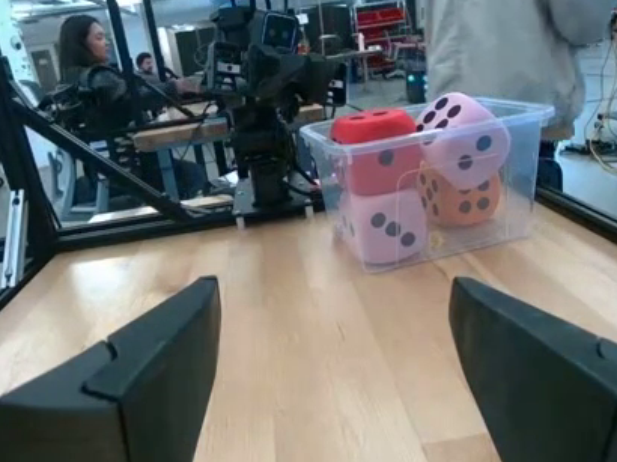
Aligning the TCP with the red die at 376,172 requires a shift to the right.
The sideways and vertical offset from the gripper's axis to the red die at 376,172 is 73 mm to the right and 80 mm down.
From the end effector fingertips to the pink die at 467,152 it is 441 mm.
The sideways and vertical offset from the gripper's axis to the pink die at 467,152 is 168 mm to the right and 62 mm down.
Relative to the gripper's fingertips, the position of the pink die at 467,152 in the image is higher.
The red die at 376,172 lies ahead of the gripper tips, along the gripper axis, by 389 mm.
